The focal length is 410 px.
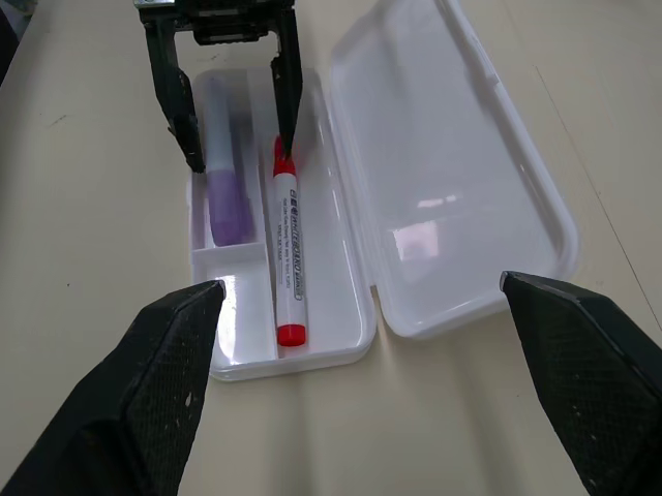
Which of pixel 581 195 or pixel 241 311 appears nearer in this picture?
pixel 241 311

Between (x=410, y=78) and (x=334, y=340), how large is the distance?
146mm

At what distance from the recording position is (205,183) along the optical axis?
0.787ft

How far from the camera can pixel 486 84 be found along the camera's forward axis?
0.17m

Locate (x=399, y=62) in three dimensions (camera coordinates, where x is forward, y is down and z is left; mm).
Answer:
(227, -105, -43)

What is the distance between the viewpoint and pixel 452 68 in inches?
7.54

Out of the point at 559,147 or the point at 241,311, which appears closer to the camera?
the point at 241,311

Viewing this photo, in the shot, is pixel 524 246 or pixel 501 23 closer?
pixel 524 246

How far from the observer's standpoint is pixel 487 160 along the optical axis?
17.2cm

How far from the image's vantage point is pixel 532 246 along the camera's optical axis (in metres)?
0.16

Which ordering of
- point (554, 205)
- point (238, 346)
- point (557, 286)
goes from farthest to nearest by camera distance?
point (238, 346) → point (554, 205) → point (557, 286)

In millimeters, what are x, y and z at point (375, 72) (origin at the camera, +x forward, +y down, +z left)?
(244, -106, -32)

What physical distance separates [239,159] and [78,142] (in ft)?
0.34

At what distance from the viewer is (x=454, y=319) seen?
178mm

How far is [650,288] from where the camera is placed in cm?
25.0

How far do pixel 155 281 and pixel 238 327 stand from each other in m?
0.05

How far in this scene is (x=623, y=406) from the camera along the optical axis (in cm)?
6.1

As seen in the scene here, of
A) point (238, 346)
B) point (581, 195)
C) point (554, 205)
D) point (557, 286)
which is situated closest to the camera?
point (557, 286)

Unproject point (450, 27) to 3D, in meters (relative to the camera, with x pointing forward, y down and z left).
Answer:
(0.194, -0.107, -0.061)

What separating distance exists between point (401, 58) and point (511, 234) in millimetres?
122

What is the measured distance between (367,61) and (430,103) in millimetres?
69

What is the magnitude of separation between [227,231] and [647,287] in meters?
0.26

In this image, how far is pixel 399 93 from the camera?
22.6 cm
